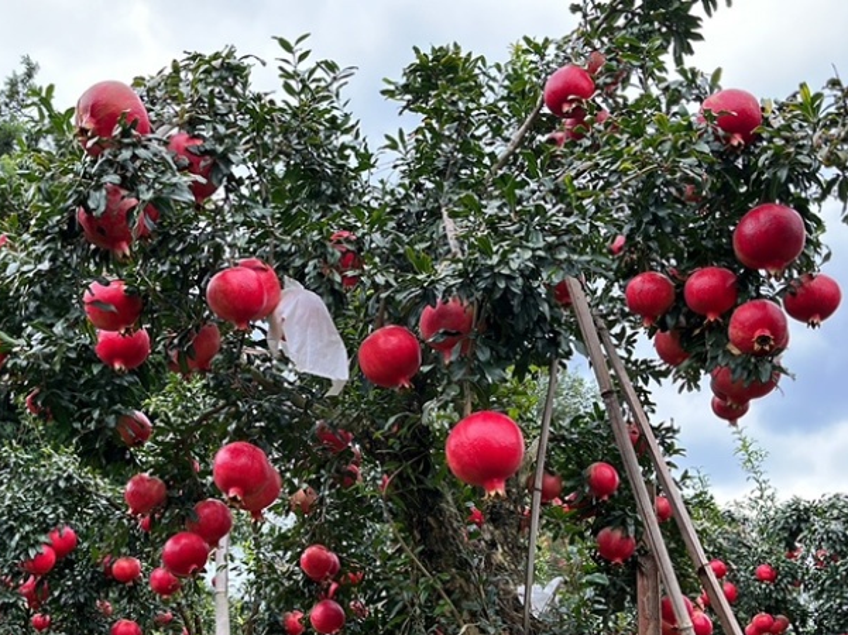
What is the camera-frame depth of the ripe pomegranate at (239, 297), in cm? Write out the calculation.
Opposite edges: (211, 309), (276, 275)
True span across the view ≈ 17.5 cm
Span in the image = √((276 − 211)² + (309 − 275)²) = 73 px
Focal length ≈ 840 px
Depth = focal length × true span / span in the image = 840 × 17.5 / 73 = 201.4 cm
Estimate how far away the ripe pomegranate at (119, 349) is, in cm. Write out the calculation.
Opposite edges: (95, 349), (150, 349)
True span across the view ≈ 15.2 cm
Span in the image = 150 − 95 = 55 px
Depth = focal length × true span / span in the image = 840 × 15.2 / 55 = 232.1 cm
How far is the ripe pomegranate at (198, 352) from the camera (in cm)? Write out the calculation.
Opposite edges: (170, 368), (219, 330)
True span across the view ≈ 17.3 cm
Span in the image = √((219 − 170)² + (368 − 330)²) = 62 px
Depth = focal length × true span / span in the image = 840 × 17.3 / 62 = 234.4 cm
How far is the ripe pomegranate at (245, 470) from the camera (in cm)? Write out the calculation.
Opposite edges: (240, 441), (240, 500)
True span across the view ≈ 16.2 cm
Span in the image = 500 − 441 = 59 px
Depth = focal length × true span / span in the image = 840 × 16.2 / 59 = 230.6 cm
